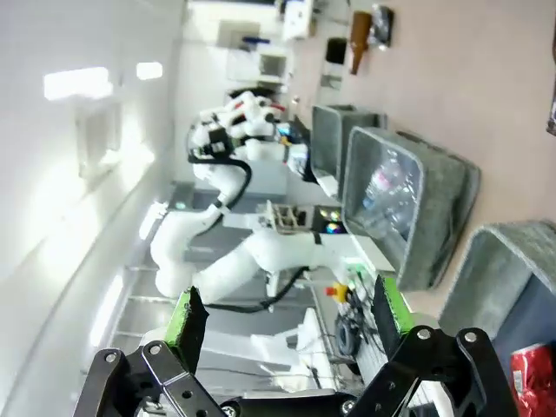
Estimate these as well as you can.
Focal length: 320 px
The camera sees pixel <124, 230> at a depth of 3.57 m.
Between pixel <268, 150> and pixel <246, 260>, the object deeper in the scene is pixel <268, 150>.
In camera coordinates, pixel <83, 189> has a depth of 2.47 m.
In the real scene, pixel <148, 213> and pixel <56, 331> are separated by 2.82 m, point to point.
